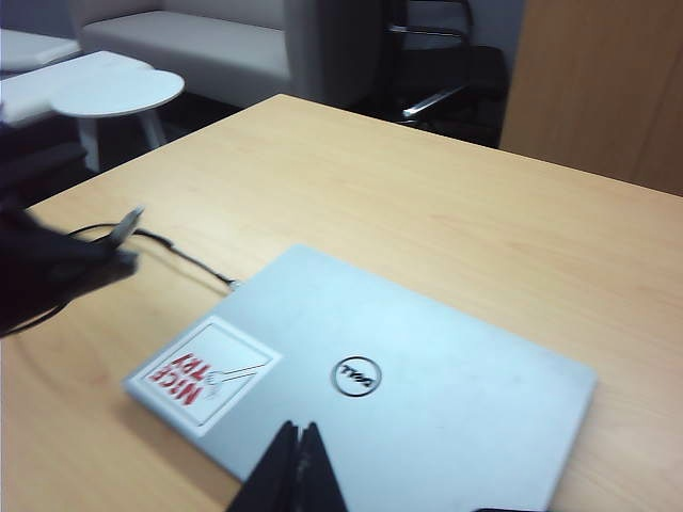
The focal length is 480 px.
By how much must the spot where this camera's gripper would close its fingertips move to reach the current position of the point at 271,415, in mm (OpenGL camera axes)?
(-50, -87, -278)

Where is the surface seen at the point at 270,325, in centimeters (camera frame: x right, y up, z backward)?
(-7.1, -6.6, -44.8)

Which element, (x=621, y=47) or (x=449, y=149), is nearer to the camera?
(x=449, y=149)

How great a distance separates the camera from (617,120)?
1.707m

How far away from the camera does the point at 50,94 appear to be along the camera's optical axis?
2045 millimetres

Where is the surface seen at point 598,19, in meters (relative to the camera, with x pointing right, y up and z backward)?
(0.816, 0.765, -1.584)

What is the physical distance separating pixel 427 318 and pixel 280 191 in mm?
321

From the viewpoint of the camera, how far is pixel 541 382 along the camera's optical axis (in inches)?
15.36

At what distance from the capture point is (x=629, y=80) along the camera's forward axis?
162.4 centimetres

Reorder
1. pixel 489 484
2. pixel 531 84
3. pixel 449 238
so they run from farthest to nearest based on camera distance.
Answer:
1. pixel 531 84
2. pixel 449 238
3. pixel 489 484

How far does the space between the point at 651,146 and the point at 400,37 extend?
102.4 cm

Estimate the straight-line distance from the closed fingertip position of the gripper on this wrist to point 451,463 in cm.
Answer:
28.0

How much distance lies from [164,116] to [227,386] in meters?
2.556

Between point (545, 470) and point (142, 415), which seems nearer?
point (545, 470)

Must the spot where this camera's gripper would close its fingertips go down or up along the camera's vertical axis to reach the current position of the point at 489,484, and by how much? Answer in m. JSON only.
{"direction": "down", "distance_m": 0.118}

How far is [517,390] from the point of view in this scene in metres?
0.385

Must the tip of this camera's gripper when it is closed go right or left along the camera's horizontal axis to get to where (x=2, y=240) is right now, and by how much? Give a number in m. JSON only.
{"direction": "left", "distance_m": 0.186}

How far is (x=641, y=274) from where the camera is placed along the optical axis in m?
0.521

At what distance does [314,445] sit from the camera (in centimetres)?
9.2

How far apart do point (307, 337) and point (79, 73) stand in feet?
7.801

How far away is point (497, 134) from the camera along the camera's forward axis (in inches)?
85.44

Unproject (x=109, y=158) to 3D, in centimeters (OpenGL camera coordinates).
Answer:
(-112.0, 45.2, -229.4)

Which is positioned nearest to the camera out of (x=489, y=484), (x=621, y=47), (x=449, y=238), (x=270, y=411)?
(x=489, y=484)

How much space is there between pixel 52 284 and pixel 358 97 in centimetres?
227.6

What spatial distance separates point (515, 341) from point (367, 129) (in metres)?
0.517

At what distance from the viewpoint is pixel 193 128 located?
250.1 cm

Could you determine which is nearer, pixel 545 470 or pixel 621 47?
pixel 545 470
